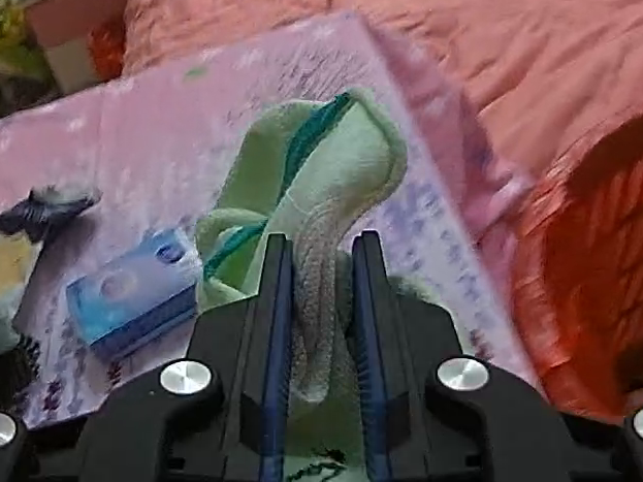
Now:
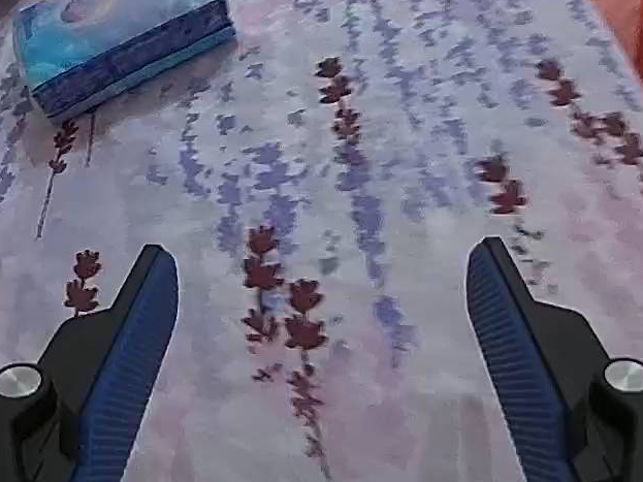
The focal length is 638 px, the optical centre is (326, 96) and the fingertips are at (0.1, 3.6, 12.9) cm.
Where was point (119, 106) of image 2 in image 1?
[148, 351]
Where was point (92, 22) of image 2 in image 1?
[123, 297]
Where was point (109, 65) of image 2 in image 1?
[139, 326]
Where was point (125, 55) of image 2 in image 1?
[148, 318]
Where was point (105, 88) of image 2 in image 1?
[137, 340]
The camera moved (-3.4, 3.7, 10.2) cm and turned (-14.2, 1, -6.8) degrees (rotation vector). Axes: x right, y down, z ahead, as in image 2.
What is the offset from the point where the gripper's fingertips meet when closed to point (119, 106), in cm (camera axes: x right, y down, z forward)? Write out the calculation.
Match in image 1: (148, 351)
Lens distortion: too large to triangulate
Depth by eye ≈ 20.5 cm
Right of the camera ≈ -6.9 cm
Down from the camera ≈ 0.3 cm
From the fingertips = (right, down, depth) - fingertips = (-6.9, 0.3, 20.5) - (0.1, 3.6, 12.9) = (-7.0, -3.3, 7.6) cm
Between the fingers? no
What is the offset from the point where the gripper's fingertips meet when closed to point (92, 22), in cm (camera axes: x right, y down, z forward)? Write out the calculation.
Match in image 1: (123, 297)
Lens distortion: too large to triangulate
Depth by eye ≈ 20.3 cm
Right of the camera ≈ -7.9 cm
Down from the camera ≈ -2.5 cm
From the fingertips = (right, down, depth) - fingertips = (-7.9, -2.5, 20.3) - (0.1, 3.6, 12.9) = (-8.0, -6.1, 7.4) cm
Between the fingers? no
